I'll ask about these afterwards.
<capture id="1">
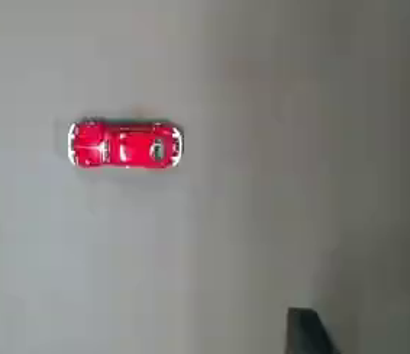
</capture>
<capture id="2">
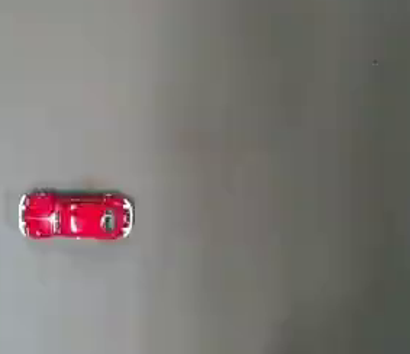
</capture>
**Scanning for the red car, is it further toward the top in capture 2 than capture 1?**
No.

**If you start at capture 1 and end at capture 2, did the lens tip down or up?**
Up.

